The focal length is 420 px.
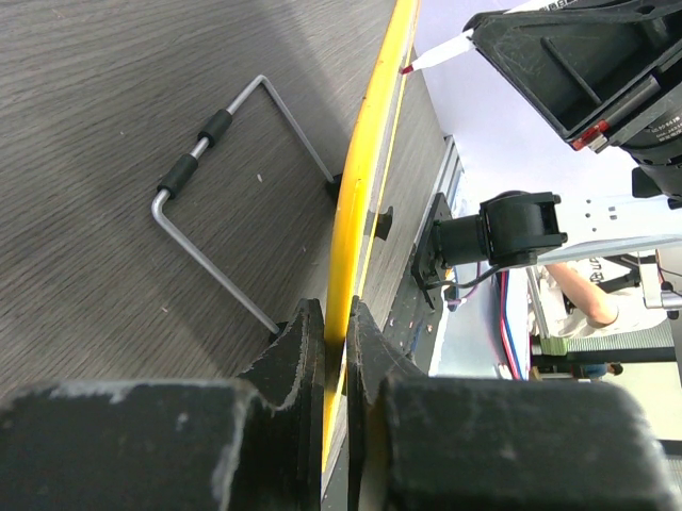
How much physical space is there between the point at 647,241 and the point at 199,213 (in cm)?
49.5

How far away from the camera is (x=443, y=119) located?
0.770m

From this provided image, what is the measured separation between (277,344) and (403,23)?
0.327 feet

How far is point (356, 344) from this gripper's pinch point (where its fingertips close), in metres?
0.051

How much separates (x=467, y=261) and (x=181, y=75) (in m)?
0.413

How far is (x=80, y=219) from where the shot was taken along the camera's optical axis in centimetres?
17.1

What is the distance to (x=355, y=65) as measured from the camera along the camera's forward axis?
45.0 cm

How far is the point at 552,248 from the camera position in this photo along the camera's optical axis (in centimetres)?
48.1

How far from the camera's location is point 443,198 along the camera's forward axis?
25.20 inches

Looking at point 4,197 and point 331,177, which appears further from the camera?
point 331,177

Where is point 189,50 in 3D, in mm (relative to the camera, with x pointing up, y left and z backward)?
(121, 89, -241)

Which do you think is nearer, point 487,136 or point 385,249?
point 385,249

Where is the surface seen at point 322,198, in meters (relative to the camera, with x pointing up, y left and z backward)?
(0.049, 0.016, -0.344)

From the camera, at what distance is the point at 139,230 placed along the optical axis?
19.4 centimetres

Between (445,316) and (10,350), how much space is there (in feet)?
1.636

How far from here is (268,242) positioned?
27.4 centimetres

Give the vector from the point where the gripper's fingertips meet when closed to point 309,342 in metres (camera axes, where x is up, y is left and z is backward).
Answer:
(-0.002, 0.004, 0.049)

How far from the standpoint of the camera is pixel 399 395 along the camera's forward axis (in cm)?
3.5

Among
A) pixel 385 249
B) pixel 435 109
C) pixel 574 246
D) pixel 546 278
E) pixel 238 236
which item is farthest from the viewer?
pixel 546 278

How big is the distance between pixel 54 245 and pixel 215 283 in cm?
8.2

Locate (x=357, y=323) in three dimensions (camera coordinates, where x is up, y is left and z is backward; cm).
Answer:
(-1.8, -0.4, -11.6)

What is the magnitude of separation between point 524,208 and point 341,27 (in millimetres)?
286

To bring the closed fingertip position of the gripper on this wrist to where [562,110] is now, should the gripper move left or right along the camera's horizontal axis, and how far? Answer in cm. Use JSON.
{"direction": "right", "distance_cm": 13.1}

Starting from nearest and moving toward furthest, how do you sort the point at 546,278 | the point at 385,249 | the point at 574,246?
the point at 385,249
the point at 574,246
the point at 546,278

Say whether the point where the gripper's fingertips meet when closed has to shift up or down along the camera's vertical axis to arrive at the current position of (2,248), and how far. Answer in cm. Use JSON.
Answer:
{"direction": "up", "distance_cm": 2.1}

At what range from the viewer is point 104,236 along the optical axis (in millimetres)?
179

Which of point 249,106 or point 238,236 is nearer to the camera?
point 238,236
